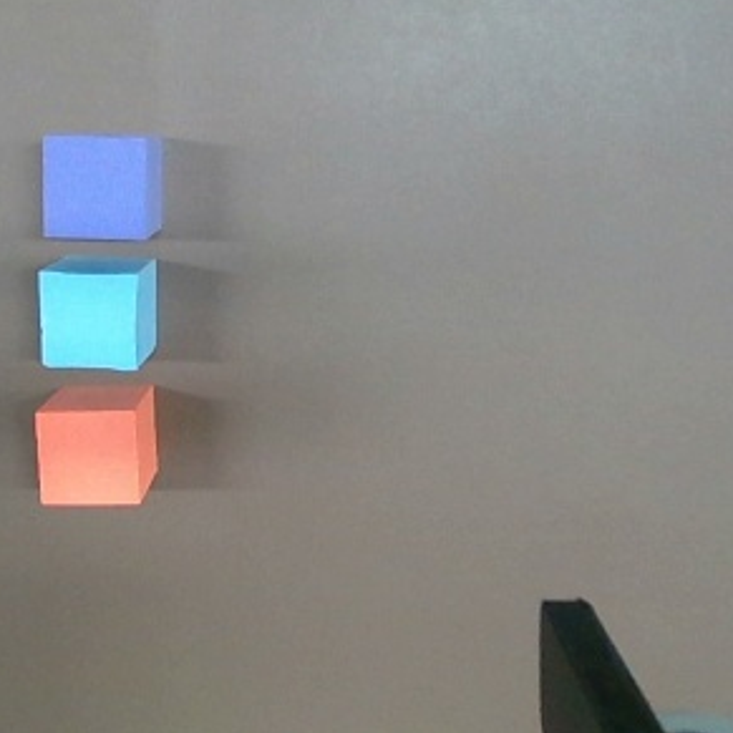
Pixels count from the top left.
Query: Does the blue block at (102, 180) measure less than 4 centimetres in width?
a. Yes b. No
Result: b.
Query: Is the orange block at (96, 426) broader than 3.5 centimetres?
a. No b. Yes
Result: b.
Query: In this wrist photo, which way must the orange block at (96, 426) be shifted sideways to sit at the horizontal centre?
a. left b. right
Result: b.
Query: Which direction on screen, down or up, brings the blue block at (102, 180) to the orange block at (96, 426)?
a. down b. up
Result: a.
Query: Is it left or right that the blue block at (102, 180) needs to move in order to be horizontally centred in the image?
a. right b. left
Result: a.
